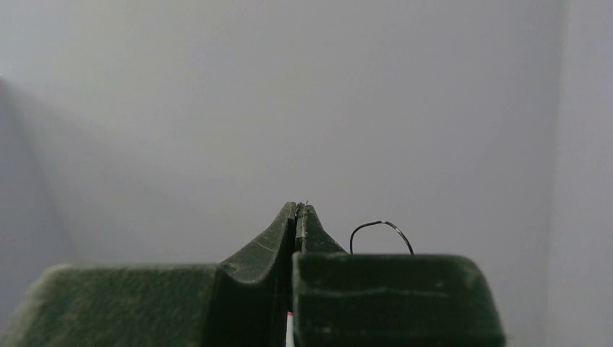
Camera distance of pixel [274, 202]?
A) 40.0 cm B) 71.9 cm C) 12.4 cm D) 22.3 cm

B) 71.9 cm

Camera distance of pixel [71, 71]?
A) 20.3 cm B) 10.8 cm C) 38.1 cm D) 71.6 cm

D) 71.6 cm

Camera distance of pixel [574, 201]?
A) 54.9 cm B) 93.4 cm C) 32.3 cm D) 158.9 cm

A) 54.9 cm

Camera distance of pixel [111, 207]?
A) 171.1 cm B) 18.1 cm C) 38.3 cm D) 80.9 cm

D) 80.9 cm

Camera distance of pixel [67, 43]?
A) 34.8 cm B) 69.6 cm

B) 69.6 cm

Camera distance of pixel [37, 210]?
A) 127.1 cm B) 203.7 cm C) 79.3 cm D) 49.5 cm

C) 79.3 cm

